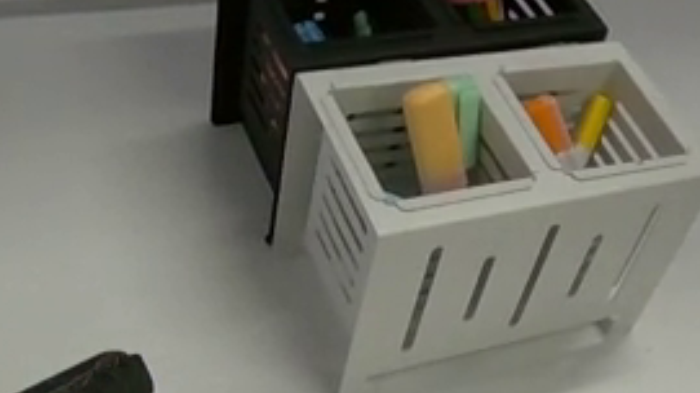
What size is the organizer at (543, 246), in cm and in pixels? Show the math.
Physical size ≈ 23.3 cm
Opposite edges: (278, 246), (699, 150)
Apparent size = √((699 - 278)² + (246 - 150)²) = 432 px
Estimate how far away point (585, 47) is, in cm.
54.5
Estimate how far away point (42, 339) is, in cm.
49.7
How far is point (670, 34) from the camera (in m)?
0.81
